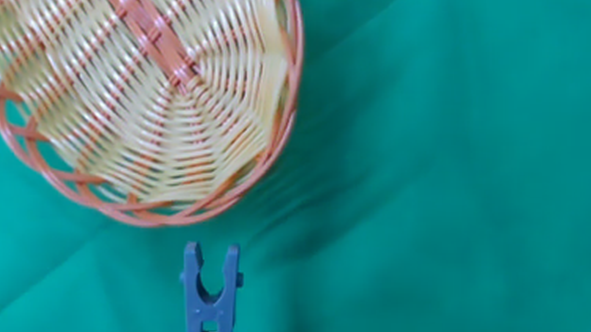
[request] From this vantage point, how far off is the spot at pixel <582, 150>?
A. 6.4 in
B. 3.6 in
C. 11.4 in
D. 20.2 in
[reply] C
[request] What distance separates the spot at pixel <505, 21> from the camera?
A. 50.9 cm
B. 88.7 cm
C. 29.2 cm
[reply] C
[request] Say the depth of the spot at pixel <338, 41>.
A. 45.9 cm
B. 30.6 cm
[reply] B
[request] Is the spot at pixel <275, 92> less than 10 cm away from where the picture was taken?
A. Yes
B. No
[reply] B
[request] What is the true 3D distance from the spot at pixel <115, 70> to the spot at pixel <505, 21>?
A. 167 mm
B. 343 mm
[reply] A
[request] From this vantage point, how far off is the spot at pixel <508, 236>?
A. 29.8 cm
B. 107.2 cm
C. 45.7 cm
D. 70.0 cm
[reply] A
